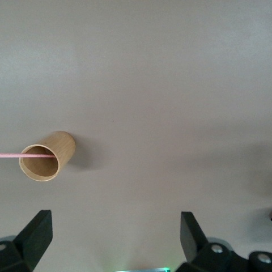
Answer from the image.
(1) does the spot at pixel [85, 31] sit closer to the lens than the chopstick at [3, 154] does
Reply YES or NO.
Solution: NO
(2) In three-dimensional space, how far apart are the spot at pixel [255, 257] and the holder at [55, 153], in cm?
Solution: 39.9 cm
(3) Need to know if the holder at [55, 153] is further from the camera than the spot at pixel [236, 60]. Reply YES or NO.
Solution: NO
(4) What's the z-distance of the spot at pixel [185, 58] from the camera, in cm?
Solution: 51.0 cm
(5) which one is more distant the spot at pixel [255, 257] or the spot at pixel [130, 244]
Solution: the spot at pixel [130, 244]
(6) How far away does the spot at pixel [64, 27] sit from the point where this was shot, in cm?
Solution: 49.1 cm
(7) How far into the scene is the spot at pixel [101, 140], counting from the camera, in cm?
Solution: 55.4 cm
(8) Work out how far the chopstick at [3, 154] is from the spot at pixel [101, 140]. Give it in cm.
Solution: 22.8 cm
